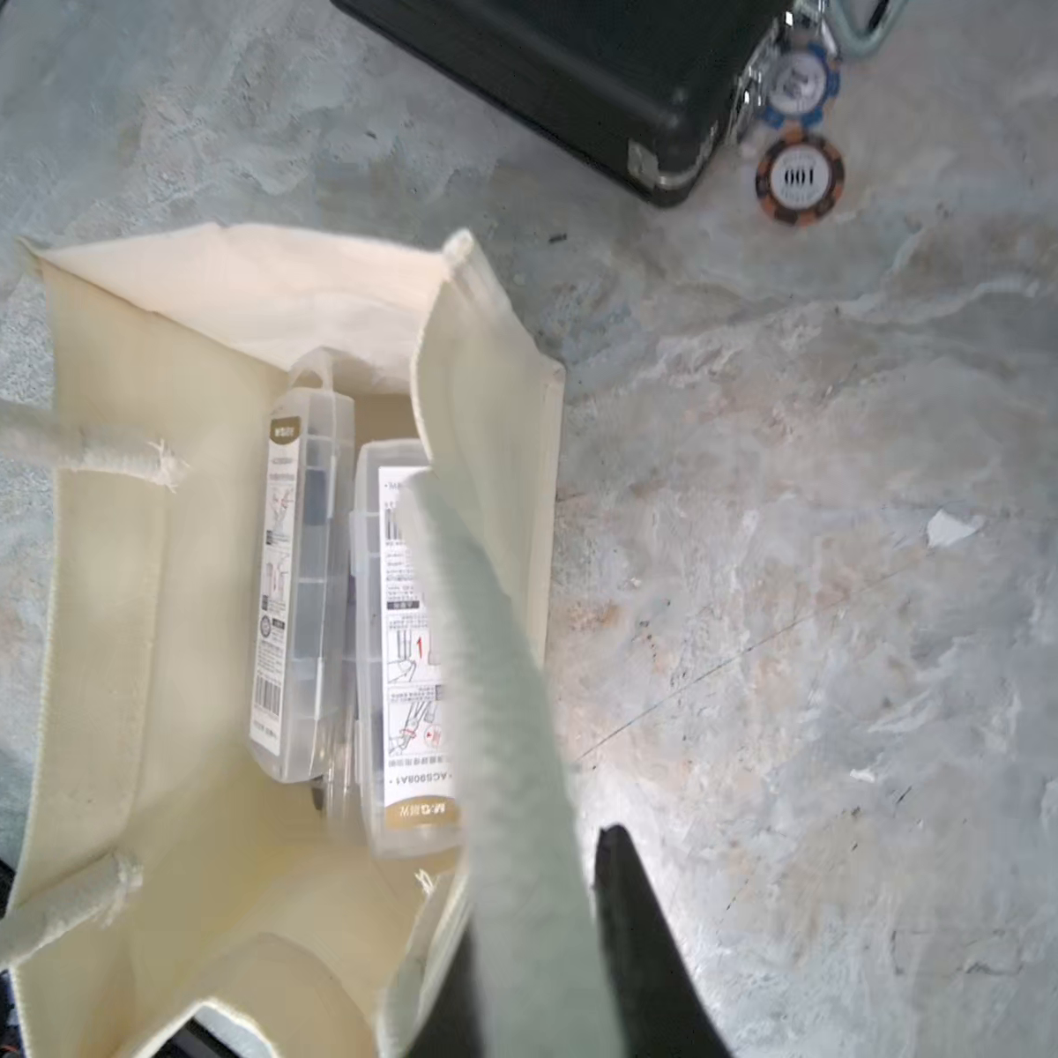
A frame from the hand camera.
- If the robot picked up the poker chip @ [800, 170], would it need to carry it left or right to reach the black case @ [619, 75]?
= left
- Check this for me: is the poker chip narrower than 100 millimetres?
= Yes.
